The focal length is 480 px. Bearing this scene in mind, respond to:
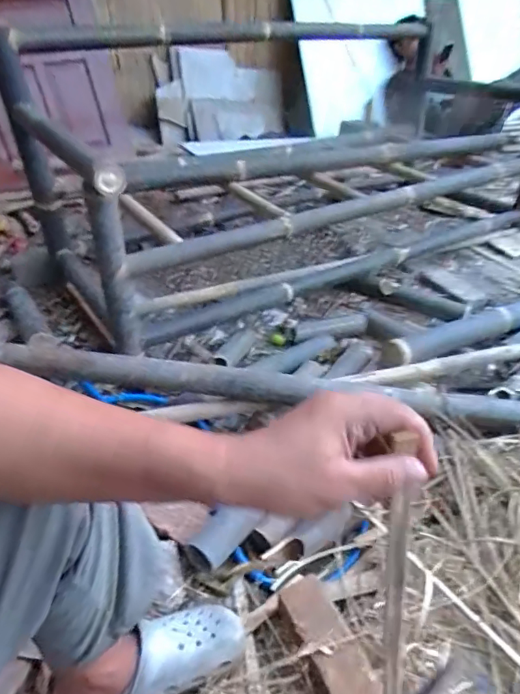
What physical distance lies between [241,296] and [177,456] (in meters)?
1.16

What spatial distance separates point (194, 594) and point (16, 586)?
47.8cm

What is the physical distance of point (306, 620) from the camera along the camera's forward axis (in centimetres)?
68.0

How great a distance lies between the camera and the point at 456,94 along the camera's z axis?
8.016 ft

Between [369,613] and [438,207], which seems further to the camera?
[438,207]

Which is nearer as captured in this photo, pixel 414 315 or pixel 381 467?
pixel 381 467

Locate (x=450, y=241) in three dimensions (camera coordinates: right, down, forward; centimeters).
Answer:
(71.6, -39.4, 178.4)

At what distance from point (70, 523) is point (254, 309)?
3.445ft

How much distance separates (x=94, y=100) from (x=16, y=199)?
1.893 ft

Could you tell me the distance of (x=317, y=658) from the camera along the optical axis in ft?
2.10

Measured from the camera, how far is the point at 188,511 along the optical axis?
0.89 m

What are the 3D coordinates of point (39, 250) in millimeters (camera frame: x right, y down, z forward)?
(-732, -320, 1635)

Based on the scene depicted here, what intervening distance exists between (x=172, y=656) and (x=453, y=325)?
1.06 meters

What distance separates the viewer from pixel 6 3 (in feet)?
6.32

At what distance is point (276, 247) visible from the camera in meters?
1.85

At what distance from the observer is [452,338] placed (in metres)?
1.32

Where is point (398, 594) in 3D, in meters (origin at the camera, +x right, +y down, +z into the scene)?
(0.117, 0.210, 0.396)

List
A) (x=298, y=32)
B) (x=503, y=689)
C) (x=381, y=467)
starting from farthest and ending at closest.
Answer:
(x=298, y=32)
(x=503, y=689)
(x=381, y=467)

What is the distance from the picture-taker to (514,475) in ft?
2.70

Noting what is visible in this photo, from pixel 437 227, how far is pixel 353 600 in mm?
1647

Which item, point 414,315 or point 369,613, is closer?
point 369,613

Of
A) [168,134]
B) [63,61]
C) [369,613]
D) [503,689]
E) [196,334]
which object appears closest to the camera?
[503,689]

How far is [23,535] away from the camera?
38.8 centimetres
